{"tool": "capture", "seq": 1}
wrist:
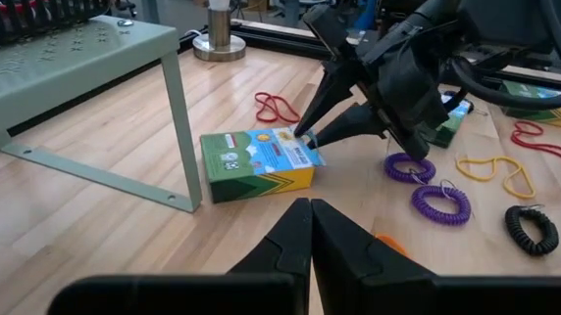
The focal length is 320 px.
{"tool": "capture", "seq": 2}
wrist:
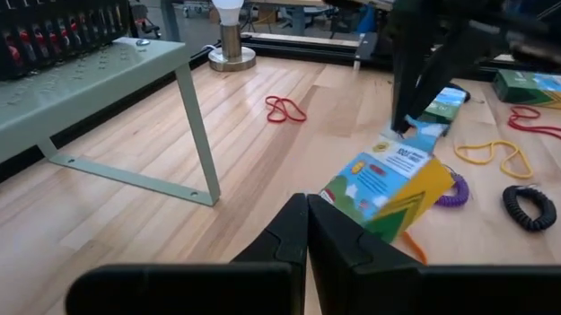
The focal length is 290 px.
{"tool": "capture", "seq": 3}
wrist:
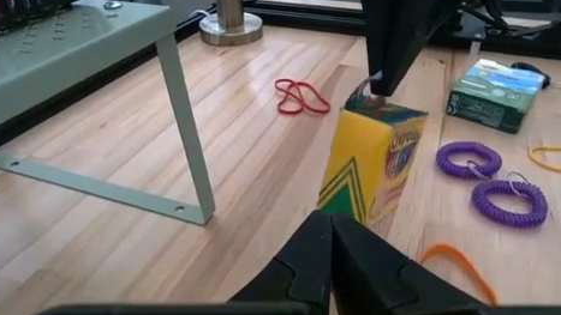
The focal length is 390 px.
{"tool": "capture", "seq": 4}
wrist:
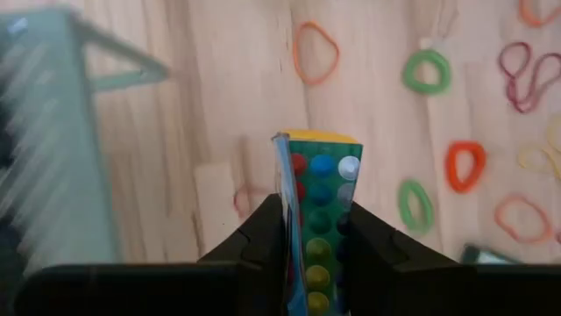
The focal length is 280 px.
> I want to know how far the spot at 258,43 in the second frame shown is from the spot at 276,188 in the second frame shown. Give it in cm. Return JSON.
{"estimate_cm": 48.9}
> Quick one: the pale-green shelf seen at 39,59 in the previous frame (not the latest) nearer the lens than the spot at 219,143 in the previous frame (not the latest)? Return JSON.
{"estimate": true}
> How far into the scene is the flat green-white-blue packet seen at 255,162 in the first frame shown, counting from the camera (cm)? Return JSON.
{"estimate_cm": 29.3}
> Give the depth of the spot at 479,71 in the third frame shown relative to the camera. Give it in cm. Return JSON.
{"estimate_cm": 42.1}
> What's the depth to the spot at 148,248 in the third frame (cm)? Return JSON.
{"estimate_cm": 27.0}
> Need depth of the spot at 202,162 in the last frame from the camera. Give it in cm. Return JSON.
{"estimate_cm": 32.4}
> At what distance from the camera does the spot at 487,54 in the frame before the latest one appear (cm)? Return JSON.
{"estimate_cm": 53.0}
